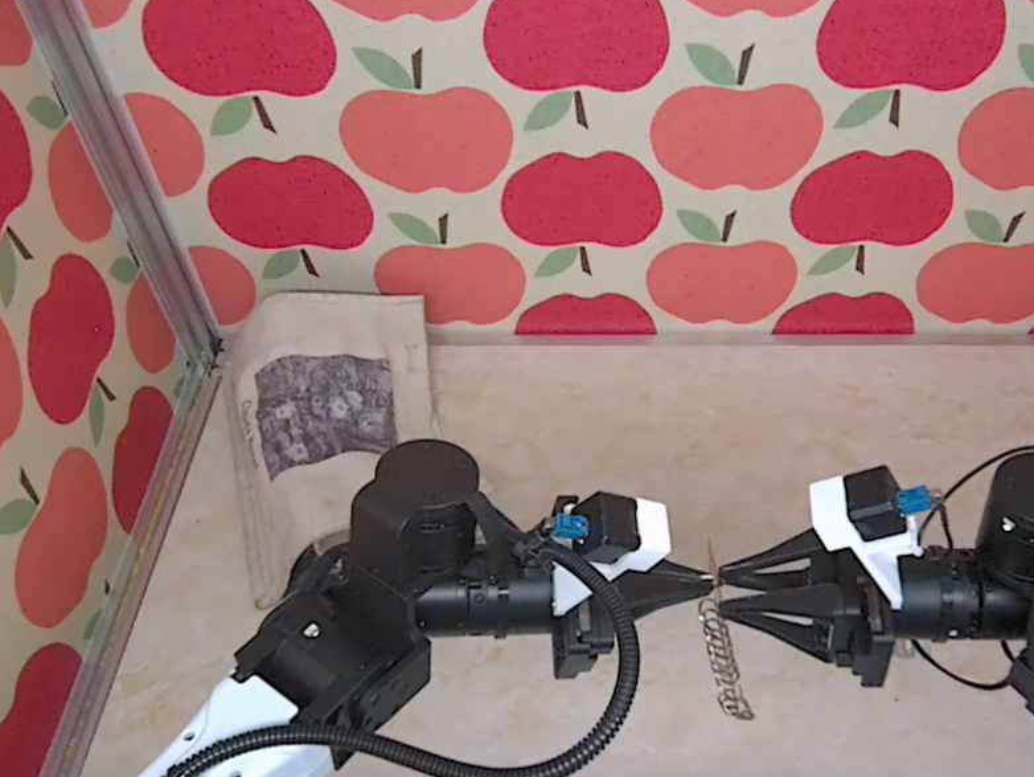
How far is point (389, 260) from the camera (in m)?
1.201
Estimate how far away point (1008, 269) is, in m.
1.202
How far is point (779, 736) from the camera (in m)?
0.910
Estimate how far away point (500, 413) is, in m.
1.172
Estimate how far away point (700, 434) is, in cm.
115.3
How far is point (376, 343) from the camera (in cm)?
116.3
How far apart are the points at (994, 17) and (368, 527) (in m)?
0.831
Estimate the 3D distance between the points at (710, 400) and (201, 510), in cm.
60.3
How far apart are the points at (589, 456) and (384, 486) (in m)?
0.616
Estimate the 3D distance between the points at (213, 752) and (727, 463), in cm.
73.3
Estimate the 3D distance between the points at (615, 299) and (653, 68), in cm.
31.1
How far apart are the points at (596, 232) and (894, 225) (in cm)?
35.6
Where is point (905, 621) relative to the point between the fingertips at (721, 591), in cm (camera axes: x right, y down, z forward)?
10.7, 1.2, -3.7
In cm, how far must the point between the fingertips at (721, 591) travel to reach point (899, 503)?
14.2
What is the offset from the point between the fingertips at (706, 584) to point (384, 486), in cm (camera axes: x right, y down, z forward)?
-18.4, -7.0, -10.9
